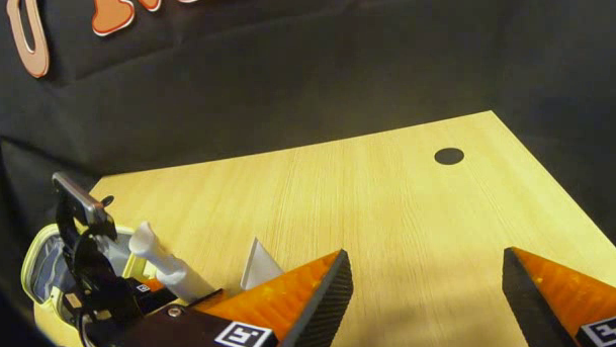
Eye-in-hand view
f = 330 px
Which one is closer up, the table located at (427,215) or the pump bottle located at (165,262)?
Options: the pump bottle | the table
the pump bottle
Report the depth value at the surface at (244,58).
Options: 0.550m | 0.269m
0.550m
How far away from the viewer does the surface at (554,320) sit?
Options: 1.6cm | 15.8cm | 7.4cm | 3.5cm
7.4cm
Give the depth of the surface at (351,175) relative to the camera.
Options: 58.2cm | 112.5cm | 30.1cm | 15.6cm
58.2cm
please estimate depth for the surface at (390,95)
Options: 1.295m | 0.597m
0.597m
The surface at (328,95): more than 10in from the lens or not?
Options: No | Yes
Yes
